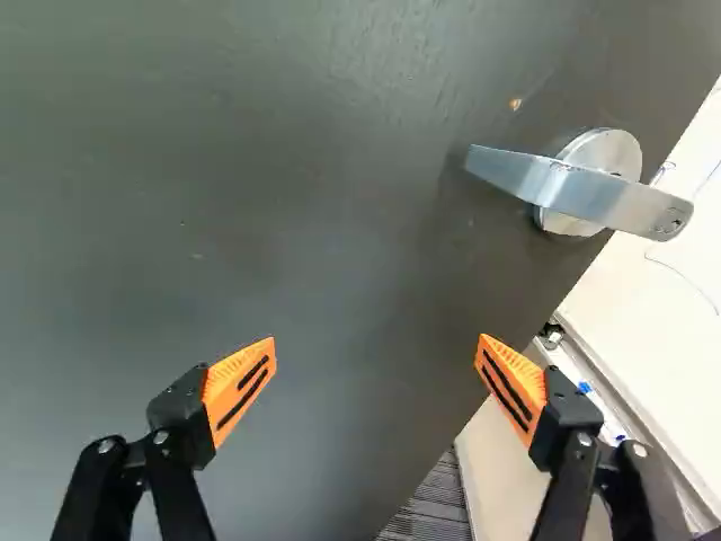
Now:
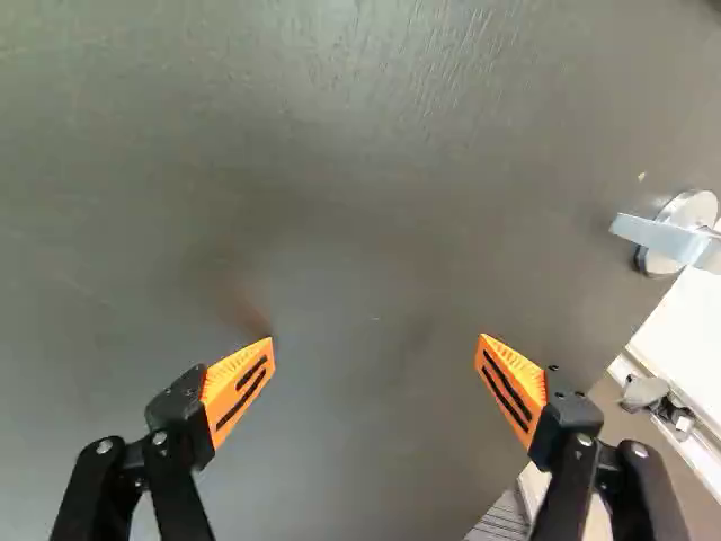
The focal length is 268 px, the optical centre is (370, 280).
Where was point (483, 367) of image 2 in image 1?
on the gripper
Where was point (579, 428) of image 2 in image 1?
on the gripper
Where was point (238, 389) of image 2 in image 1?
on the gripper
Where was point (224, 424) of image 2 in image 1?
on the gripper
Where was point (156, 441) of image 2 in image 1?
on the gripper
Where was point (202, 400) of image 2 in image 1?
on the gripper
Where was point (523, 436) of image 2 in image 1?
on the gripper
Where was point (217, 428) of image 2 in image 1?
on the gripper
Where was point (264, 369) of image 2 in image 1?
on the gripper
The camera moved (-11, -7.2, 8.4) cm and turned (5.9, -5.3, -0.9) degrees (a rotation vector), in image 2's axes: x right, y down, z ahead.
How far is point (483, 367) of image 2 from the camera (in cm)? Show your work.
Match in image 1: it moves with the camera, so can't triangulate
Depth ≈ 17.4 cm
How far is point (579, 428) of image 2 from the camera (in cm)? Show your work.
Match in image 1: it moves with the camera, so can't triangulate
Depth ≈ 10.9 cm
